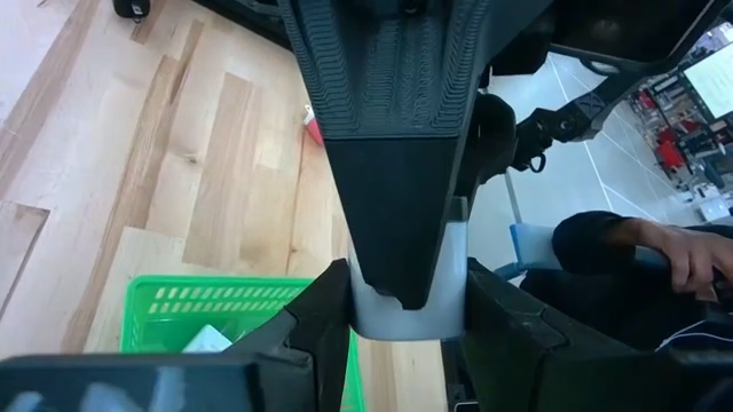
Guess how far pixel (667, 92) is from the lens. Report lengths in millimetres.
4634 millimetres
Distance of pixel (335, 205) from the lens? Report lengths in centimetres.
40.4 centimetres
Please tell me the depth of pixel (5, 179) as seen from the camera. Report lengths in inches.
9.6 inches
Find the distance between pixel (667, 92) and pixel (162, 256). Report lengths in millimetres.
6050 millimetres
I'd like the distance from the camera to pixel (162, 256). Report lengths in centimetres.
28.0 centimetres
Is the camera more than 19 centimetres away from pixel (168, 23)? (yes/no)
yes
